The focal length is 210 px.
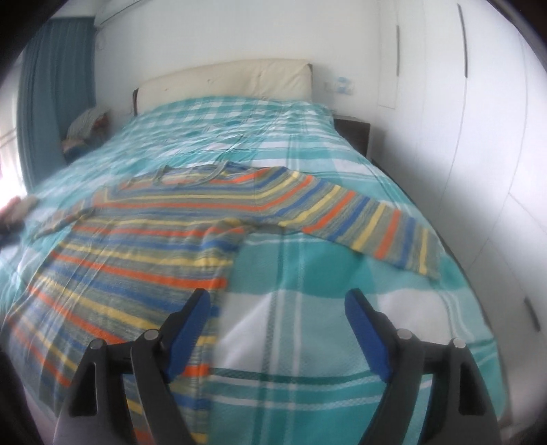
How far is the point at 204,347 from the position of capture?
14.2 cm

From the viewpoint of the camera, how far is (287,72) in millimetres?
1293

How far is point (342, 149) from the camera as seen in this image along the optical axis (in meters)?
0.506

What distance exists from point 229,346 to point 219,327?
2.0 centimetres

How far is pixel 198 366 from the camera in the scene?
0.129 m

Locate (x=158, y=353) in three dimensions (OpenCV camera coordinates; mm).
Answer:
(-43, 43, 59)

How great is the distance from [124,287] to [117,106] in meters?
2.584

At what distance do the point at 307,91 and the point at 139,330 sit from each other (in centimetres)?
179.0

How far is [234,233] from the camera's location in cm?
23.7

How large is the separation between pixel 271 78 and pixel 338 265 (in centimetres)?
168.8

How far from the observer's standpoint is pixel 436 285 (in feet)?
0.571

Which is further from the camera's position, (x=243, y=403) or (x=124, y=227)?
(x=124, y=227)

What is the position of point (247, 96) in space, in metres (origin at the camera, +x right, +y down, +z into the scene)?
(-0.227, -1.102, 1.388)

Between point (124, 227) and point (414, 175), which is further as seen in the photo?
point (414, 175)

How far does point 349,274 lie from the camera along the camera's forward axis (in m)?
0.201

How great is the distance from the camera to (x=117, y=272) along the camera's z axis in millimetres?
194

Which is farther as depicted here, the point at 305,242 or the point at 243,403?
the point at 305,242
